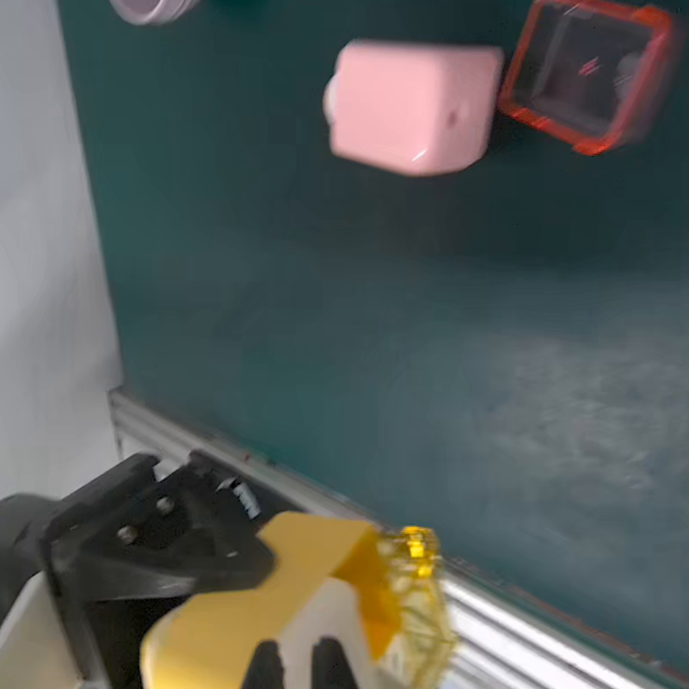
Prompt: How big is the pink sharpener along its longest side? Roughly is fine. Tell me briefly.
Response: Somewhere around 9 cm.

